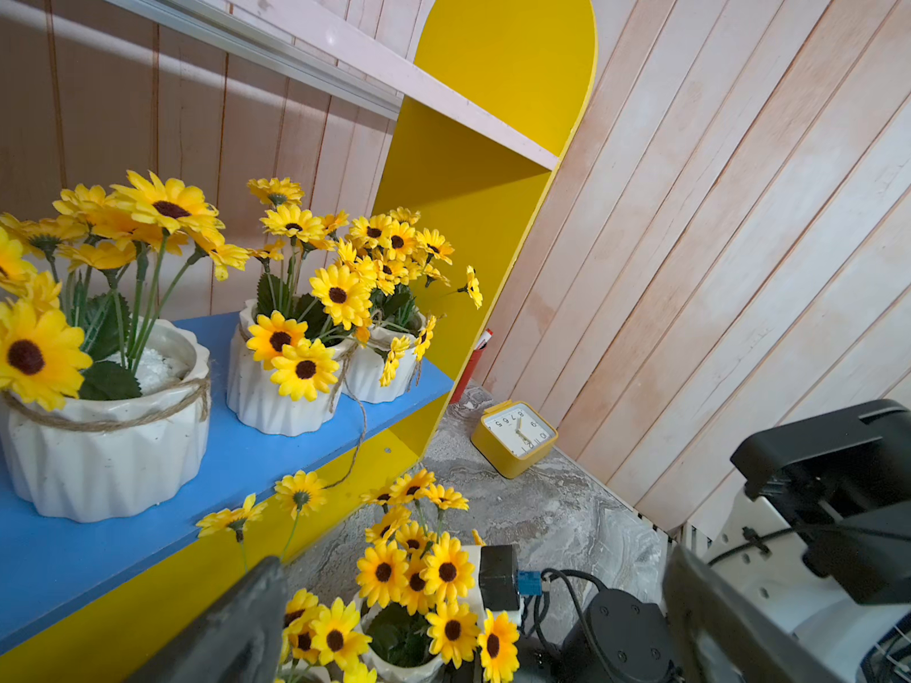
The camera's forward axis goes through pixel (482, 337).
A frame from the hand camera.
Find the displacement vector from the gripper fingertips to the twine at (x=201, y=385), in cm, with components along the camera axes, x right, y down, z forward.
Answer:
(-15.9, -3.1, 12.8)
